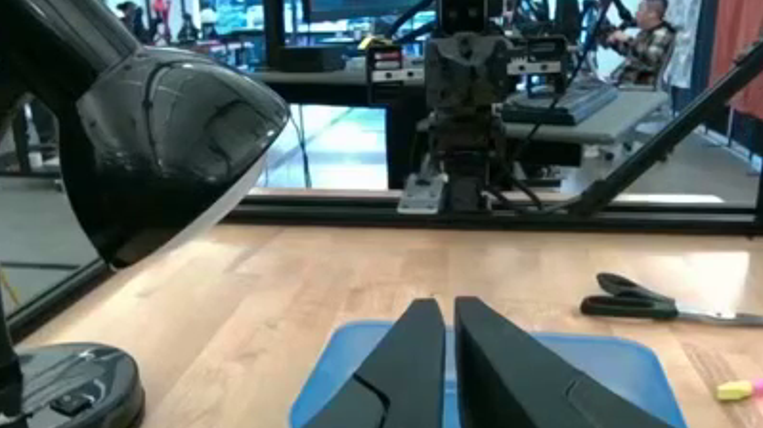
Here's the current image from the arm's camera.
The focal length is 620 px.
Starting from the current fingertip position, how should the arm move in the gripper frame to reach the pink pen?
a. 232 mm to the left / 202 mm down / 254 mm forward
b. 232 mm to the right / 202 mm up / 254 mm forward
c. 232 mm to the right / 202 mm down / 254 mm forward
d. 232 mm to the left / 202 mm up / 254 mm forward
Answer:
c
Q: lateral offset of the black desk lamp from the end effector's fingertips.
a. 120 mm to the left
b. 120 mm to the right
Answer:
a
What's the camera depth reading for the black desk lamp?
a. 320 mm
b. 203 mm
c. 506 mm
Answer:
a
